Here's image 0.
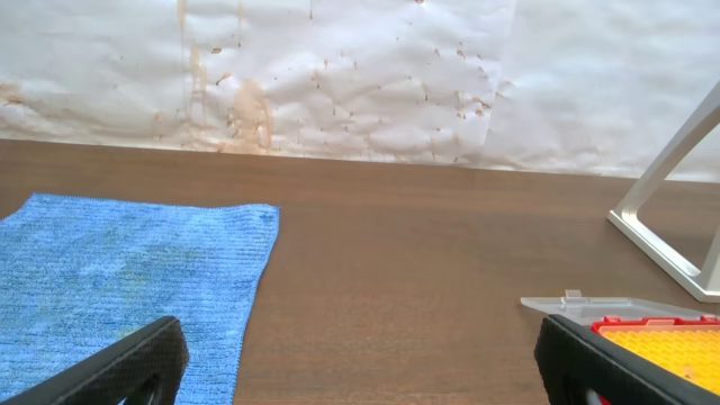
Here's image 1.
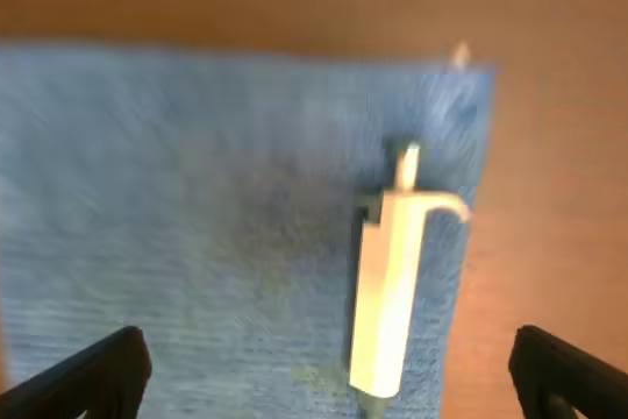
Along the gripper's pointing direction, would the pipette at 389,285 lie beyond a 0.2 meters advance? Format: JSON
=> {"estimate": false}
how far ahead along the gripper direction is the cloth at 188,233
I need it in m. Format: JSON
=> {"estimate_m": 0.107}
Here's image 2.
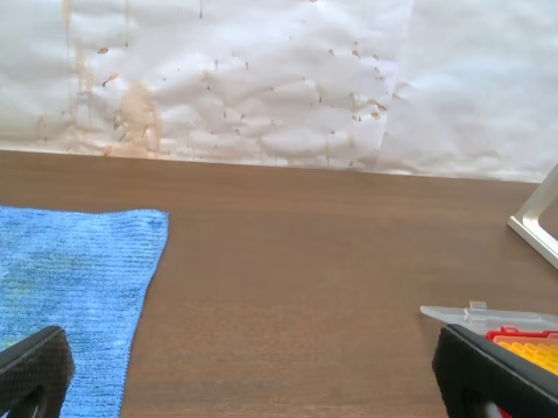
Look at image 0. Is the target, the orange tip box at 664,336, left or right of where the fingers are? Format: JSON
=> {"estimate": "right"}
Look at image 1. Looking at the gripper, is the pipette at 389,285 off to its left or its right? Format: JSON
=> {"estimate": "right"}
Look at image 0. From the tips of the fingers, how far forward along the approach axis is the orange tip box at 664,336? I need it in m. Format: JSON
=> {"estimate_m": 0.136}
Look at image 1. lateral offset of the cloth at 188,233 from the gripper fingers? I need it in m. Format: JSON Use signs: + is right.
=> {"right_m": -0.080}
